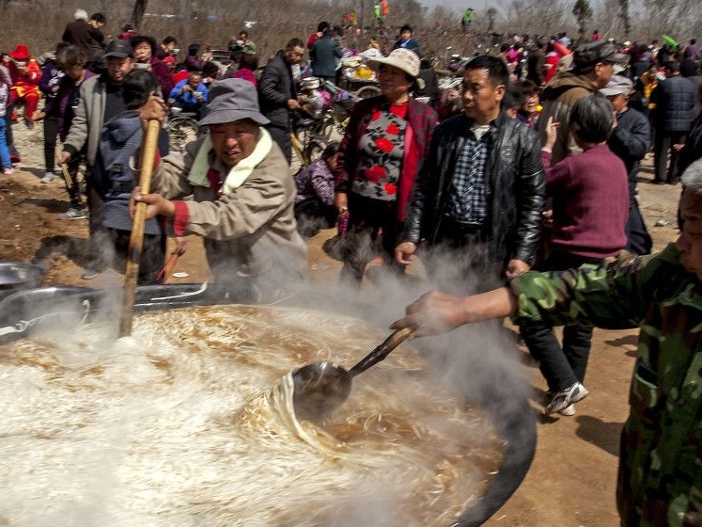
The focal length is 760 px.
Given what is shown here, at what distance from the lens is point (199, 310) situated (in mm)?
4022

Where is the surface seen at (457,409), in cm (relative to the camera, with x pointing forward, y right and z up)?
(313, 44, -61)

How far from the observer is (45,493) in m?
2.34

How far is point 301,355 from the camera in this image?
358 centimetres

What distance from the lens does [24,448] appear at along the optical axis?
2.60m

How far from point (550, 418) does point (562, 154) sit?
225 cm

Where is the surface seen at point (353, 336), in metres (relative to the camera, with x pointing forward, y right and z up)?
(3.80, 0.01, -0.37)

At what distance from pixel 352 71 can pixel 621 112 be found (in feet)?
37.0

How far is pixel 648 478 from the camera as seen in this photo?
2.09 metres

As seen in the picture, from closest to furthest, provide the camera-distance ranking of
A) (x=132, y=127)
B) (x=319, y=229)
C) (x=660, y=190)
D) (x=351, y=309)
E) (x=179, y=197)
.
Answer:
(x=351, y=309), (x=179, y=197), (x=132, y=127), (x=319, y=229), (x=660, y=190)

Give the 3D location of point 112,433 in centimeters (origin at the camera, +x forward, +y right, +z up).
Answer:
(273, -87, -62)

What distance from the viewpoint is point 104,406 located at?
2.98 metres

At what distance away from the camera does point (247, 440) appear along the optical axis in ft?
8.98

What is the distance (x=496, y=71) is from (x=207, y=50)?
1905 centimetres

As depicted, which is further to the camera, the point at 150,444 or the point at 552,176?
the point at 552,176

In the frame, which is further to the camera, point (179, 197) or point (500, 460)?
point (179, 197)

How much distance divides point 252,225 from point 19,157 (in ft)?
35.9

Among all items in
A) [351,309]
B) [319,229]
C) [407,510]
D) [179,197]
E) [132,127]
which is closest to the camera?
[407,510]

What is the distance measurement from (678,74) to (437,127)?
1291 centimetres

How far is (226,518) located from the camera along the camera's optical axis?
89.1 inches

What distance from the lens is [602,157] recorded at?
5288 millimetres

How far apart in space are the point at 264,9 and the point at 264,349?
2960cm

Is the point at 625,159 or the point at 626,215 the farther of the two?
the point at 625,159
